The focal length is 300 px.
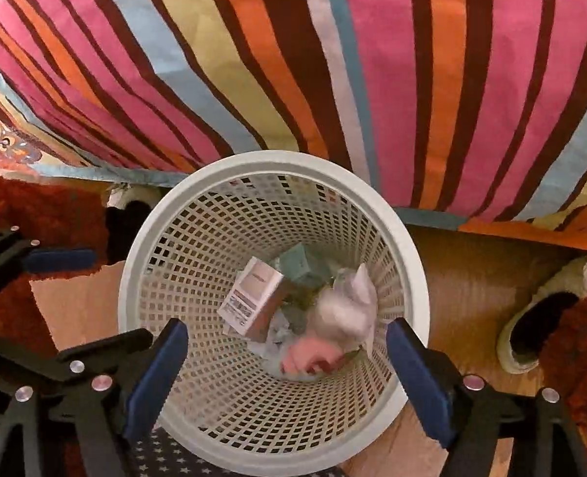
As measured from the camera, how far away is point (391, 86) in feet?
0.46

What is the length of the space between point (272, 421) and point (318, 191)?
0.21m

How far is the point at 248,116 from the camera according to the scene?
20.4 centimetres

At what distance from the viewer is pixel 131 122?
0.23 meters

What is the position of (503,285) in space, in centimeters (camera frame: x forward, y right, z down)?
(34.5, 29.8, 6.4)

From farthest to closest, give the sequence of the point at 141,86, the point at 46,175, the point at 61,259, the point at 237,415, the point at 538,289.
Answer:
1. the point at 46,175
2. the point at 538,289
3. the point at 237,415
4. the point at 141,86
5. the point at 61,259

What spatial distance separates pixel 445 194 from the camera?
22.5cm

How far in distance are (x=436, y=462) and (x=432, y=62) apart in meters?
0.48

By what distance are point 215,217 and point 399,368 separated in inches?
8.99

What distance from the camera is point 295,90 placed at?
16.5 cm

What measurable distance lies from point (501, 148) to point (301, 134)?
141 millimetres

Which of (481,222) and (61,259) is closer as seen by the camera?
(61,259)

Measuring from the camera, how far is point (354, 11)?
0.346 feet

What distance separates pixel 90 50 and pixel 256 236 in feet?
0.85

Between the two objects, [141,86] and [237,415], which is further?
[237,415]

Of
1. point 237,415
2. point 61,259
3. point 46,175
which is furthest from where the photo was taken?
point 46,175

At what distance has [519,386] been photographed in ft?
0.98

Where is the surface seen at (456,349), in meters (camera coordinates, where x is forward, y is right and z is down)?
(0.343, 0.223, 0.150)

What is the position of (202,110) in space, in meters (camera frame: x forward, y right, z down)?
(0.204, -0.068, -0.096)

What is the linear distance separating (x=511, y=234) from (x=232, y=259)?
320 mm

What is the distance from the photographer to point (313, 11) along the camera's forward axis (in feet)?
0.36

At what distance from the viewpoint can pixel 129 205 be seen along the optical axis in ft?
1.46

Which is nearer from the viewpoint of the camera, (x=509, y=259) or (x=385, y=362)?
(x=385, y=362)
